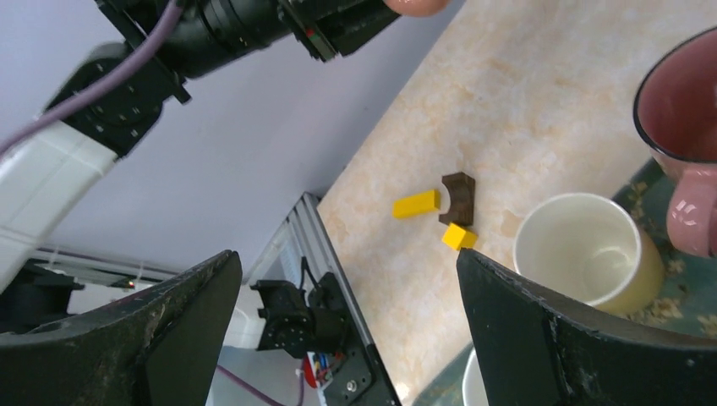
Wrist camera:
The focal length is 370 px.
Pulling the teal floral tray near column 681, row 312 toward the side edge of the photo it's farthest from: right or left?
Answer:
left
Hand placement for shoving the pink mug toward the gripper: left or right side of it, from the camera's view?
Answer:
right
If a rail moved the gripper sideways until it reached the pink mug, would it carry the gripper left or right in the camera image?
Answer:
right
